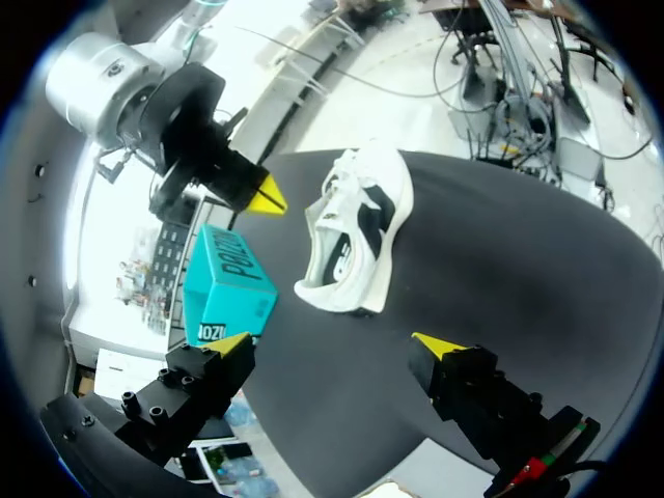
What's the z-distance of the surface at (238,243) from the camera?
651 millimeters.

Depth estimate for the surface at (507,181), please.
212 millimeters.

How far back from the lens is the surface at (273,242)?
573 millimeters.

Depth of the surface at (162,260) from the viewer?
2161 millimeters.

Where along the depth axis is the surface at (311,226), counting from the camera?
305 millimeters.

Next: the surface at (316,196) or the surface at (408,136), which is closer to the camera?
The surface at (316,196).

